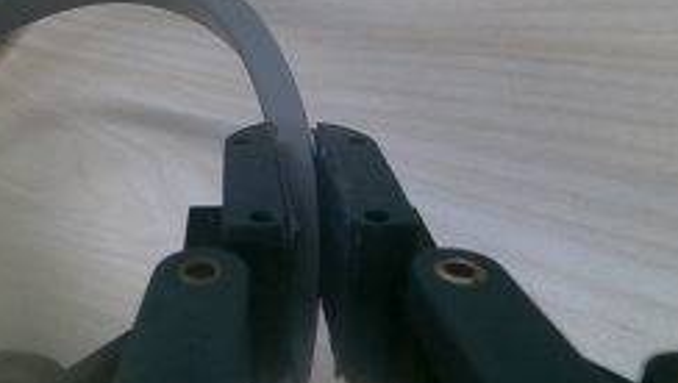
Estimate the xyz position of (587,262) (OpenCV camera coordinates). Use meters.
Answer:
(0.063, 0.018, 0.169)

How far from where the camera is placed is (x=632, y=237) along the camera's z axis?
169 millimetres

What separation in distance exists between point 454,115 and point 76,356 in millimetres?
142

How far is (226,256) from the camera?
2.88 inches

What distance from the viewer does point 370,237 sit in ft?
0.260

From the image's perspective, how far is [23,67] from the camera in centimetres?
24.9

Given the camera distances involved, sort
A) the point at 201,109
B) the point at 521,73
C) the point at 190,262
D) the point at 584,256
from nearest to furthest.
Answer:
1. the point at 190,262
2. the point at 584,256
3. the point at 521,73
4. the point at 201,109

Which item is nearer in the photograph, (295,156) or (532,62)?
(295,156)

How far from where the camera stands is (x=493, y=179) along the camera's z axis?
0.183m

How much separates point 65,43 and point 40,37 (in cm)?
1.7

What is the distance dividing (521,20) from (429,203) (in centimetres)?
6.9

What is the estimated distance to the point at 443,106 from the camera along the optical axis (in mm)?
195

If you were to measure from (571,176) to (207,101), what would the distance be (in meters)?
0.122

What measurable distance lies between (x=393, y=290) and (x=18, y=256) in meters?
0.177

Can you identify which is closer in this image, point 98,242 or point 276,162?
point 276,162

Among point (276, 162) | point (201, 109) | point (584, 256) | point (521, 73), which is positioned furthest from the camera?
point (201, 109)

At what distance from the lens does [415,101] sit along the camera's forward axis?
7.80 inches

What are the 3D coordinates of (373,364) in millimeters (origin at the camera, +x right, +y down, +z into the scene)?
(4, 23, 86)

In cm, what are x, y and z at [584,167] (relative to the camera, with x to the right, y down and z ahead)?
(6.6, -0.7, 17.8)

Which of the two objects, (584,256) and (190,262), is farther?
(584,256)

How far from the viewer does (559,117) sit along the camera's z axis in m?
0.186

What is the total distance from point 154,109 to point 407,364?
0.169 m

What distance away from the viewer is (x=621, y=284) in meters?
0.165
